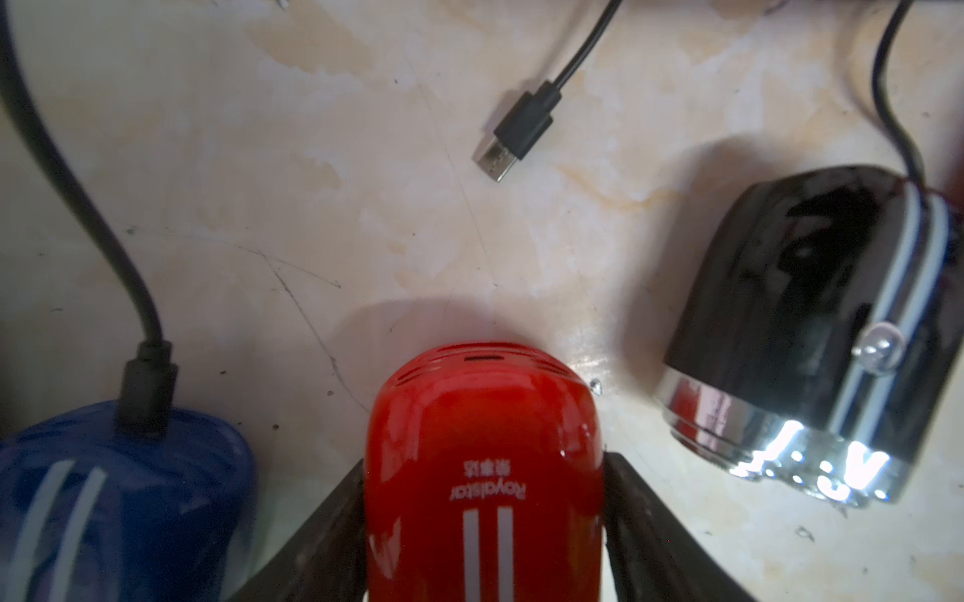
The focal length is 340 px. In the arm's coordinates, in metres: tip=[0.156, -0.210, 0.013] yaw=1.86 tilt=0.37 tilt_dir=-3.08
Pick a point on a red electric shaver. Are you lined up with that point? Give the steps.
Red electric shaver: pixel (485, 442)
Where the gripper would land: (485, 480)
Error right in the image ≈ -0.002 m
Error up in the image ≈ 0.025 m
Image right, in the arm's axes = (cos(yaw), sin(yaw)) = (cos(1.86), sin(1.86)) = (-0.285, 0.958)
Image up, in the arm's axes = (-sin(yaw), cos(yaw)) = (-0.958, -0.285)
Move = error right × image right + error up × image up = -0.002 × (-0.285, 0.958) + 0.025 × (-0.958, -0.285) = (-0.023, -0.009) m
Target = tip + move = (0.156, -0.210) + (-0.023, -0.009) = (0.133, -0.219) m
Length of the move = √((-0.023)² + (-0.009)²) = 0.025 m
Lined up (within 0.02 m)? 0.025 ≥ 0.02, so no
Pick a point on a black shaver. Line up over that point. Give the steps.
Black shaver: pixel (804, 334)
Where the gripper would land: (485, 480)
Error right in the image ≈ 0.063 m
Error up in the image ≈ 0.044 m
Image right, in the arm's axes = (cos(yaw), sin(yaw)) = (cos(1.86), sin(1.86)) = (-0.285, 0.958)
Image up, in the arm's axes = (-sin(yaw), cos(yaw)) = (-0.958, -0.285)
Move = error right × image right + error up × image up = 0.063 × (-0.285, 0.958) + 0.044 × (-0.958, -0.285) = (-0.060, 0.048) m
Target = tip + move = (0.156, -0.210) + (-0.060, 0.048) = (0.096, -0.162) m
Length of the move = √((-0.060)² + 0.048²) = 0.077 m
Lined up before the move (within 0.02 m)? 0.077 ≥ 0.02, so no
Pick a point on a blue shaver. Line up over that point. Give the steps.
Blue shaver: pixel (119, 495)
Where the gripper would land: (485, 480)
Error right in the image ≈ -0.075 m
Error up in the image ≈ 0.016 m (measured in the arm's xy plane; from this camera angle, the point appears below the landing spot)
Image right, in the arm's axes = (cos(yaw), sin(yaw)) = (cos(1.86), sin(1.86)) = (-0.285, 0.958)
Image up, in the arm's axes = (-sin(yaw), cos(yaw)) = (-0.958, -0.285)
Move = error right × image right + error up × image up = -0.075 × (-0.285, 0.958) + 0.016 × (-0.958, -0.285) = (0.006, -0.076) m
Target = tip + move = (0.156, -0.210) + (0.006, -0.076) = (0.162, -0.286) m
Length of the move = √(0.006² + (-0.076)²) = 0.076 m
Lined up before the move (within 0.02 m)? 0.076 ≥ 0.02, so no
